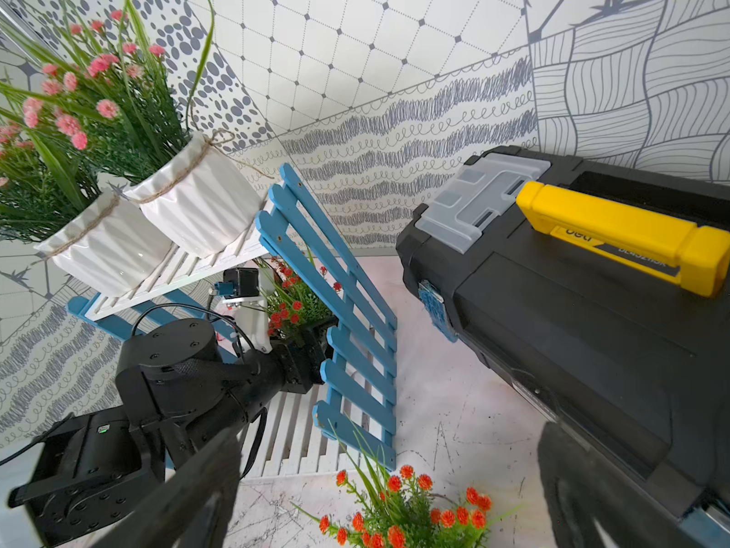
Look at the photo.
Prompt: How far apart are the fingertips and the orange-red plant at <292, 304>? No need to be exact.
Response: 30 cm.

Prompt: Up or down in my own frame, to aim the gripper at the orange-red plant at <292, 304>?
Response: Down.

